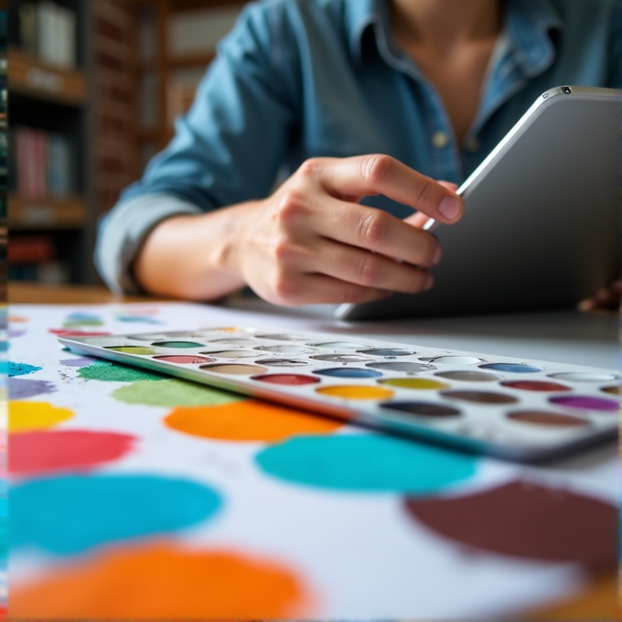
From one end to the other, the paint pan at (547,418) is roughly 1.1 inches.
Between the paint pan at (547,418) and the digital tablet at (530,218), the object deeper in the scene is the digital tablet.
In this image, the depth of the watercolor paint palette at (393,387) is roughly 15.6 inches.
